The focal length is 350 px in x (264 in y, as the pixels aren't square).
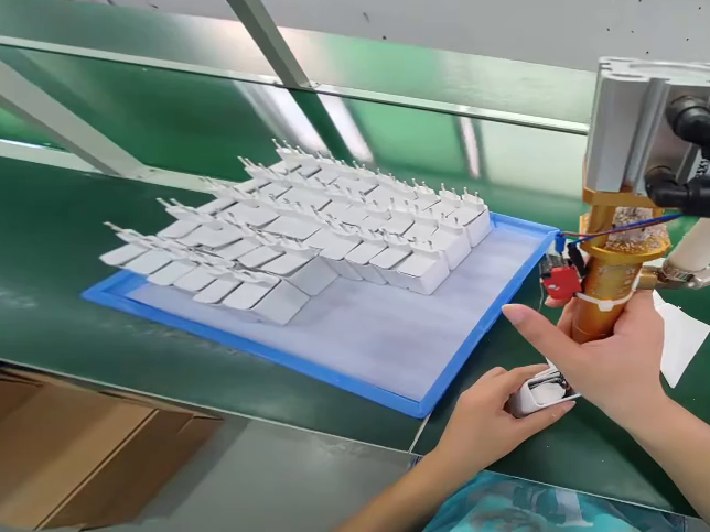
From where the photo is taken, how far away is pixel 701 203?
0.189 ft

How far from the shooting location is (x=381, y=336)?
459 mm

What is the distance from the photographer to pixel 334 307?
0.506 meters

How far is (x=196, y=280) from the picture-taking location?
20.63 inches

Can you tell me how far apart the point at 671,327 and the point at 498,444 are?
0.898 ft

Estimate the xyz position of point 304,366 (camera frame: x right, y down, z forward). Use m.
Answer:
(-0.050, 0.141, 0.434)

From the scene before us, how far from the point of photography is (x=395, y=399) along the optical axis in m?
0.360

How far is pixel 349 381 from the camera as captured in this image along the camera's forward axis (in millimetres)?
397

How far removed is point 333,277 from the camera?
53.7 cm

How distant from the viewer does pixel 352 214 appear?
53.0cm

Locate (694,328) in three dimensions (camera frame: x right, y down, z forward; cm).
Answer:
(37.4, 9.4, 28.7)

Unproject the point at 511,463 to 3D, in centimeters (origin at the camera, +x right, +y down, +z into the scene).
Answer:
(12.8, 25.5, 29.6)

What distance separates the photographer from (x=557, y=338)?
0.160 metres
